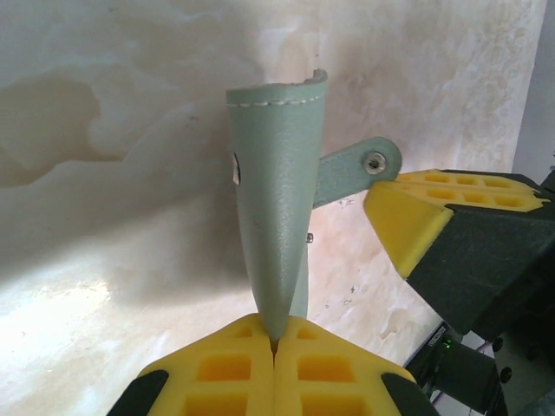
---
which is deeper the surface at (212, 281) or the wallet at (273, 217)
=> the surface at (212, 281)
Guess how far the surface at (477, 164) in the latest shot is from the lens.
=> 38.1cm
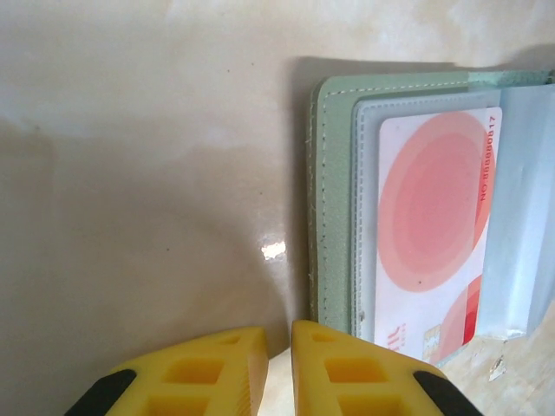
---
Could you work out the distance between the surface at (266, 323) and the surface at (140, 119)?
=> 5.9cm
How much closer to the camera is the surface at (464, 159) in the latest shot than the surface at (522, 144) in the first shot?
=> 44.3cm
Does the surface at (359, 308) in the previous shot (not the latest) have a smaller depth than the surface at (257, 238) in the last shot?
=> no
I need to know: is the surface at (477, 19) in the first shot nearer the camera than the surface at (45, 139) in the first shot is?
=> no
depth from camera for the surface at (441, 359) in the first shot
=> 39.8cm
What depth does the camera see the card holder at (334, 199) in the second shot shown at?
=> 8.4cm
